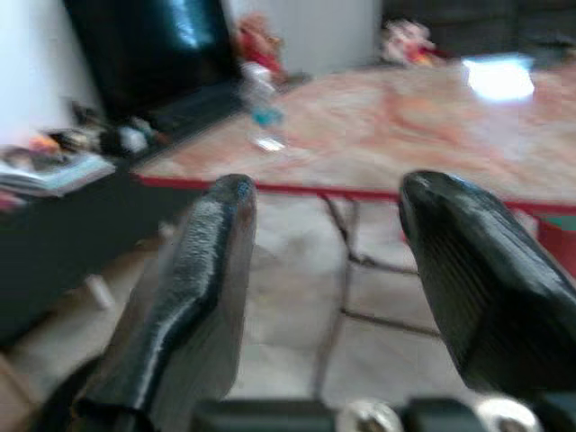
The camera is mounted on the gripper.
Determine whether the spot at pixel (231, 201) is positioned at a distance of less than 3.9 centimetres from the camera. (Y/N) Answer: N
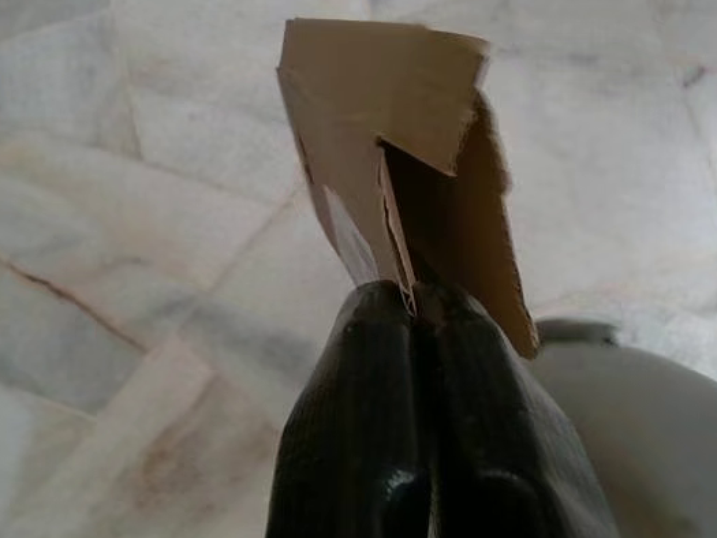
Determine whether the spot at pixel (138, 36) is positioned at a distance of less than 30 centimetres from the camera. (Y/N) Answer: N
